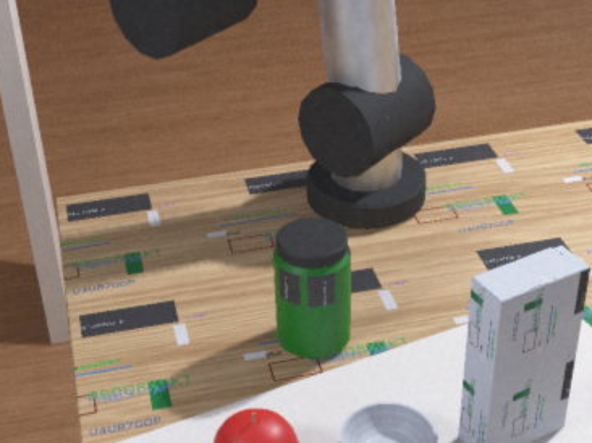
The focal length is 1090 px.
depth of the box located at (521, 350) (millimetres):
905
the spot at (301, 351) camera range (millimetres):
1074
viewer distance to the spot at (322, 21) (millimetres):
1193
